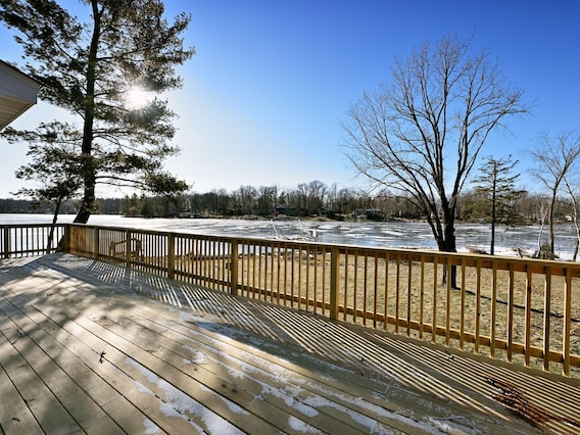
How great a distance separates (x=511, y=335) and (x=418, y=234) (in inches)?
972

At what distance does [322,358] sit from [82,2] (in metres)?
12.1

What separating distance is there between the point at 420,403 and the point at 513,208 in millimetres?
25470

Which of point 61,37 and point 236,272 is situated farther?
point 61,37

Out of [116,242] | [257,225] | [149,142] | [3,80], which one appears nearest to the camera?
[3,80]

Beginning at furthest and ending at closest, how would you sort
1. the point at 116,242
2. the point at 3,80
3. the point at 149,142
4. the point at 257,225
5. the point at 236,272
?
the point at 257,225
the point at 149,142
the point at 116,242
the point at 236,272
the point at 3,80

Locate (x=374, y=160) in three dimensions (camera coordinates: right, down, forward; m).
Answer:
(2.51, -1.69, 8.85)

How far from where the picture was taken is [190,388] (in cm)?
197

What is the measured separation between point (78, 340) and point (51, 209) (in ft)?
31.4

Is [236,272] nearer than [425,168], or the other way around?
[236,272]

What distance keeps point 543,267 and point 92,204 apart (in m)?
10.9

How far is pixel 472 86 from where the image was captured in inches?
308

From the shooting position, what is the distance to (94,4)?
29.7 feet

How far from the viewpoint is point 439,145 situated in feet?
26.3

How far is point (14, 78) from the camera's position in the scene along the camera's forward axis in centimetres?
213

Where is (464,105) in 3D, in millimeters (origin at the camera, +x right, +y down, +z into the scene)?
(4595, -2954, 7883)

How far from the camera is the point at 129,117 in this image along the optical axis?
9.58 meters

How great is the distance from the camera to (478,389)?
2.19m

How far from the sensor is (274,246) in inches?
166

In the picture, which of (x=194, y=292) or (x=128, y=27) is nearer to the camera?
(x=194, y=292)

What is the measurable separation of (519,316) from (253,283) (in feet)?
16.7

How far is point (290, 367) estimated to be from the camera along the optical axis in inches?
92.7

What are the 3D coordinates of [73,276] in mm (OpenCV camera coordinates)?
(-4090, 1107, 5455)
